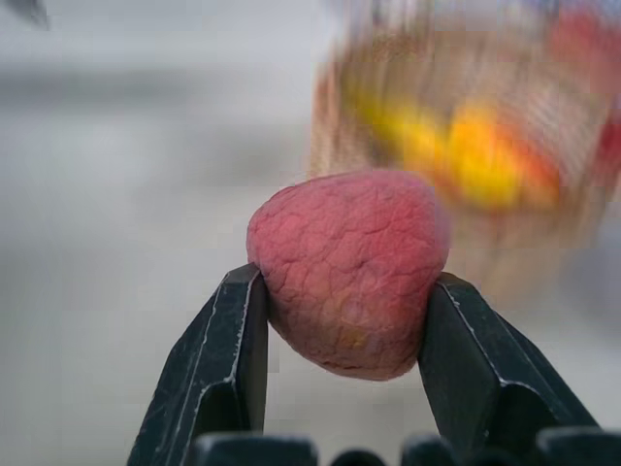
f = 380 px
In the comparison between point (x=393, y=36) and the peach @ (x=348, y=273), the closer to the camera is the peach @ (x=348, y=273).
In the comparison between point (x=443, y=46) and point (x=447, y=399), the closer to the camera is point (x=447, y=399).
The depth of point (x=514, y=186) is 26.2 cm.
The camera sees point (x=450, y=53) at a depth of 30.4 cm.
The scene depth at point (x=495, y=49) is 29.3 cm.
Point (x=564, y=141) has a depth from the camera of 27.4 cm.
A straight line from point (x=447, y=399) to the peach @ (x=348, y=273) would be 3.0 cm long.
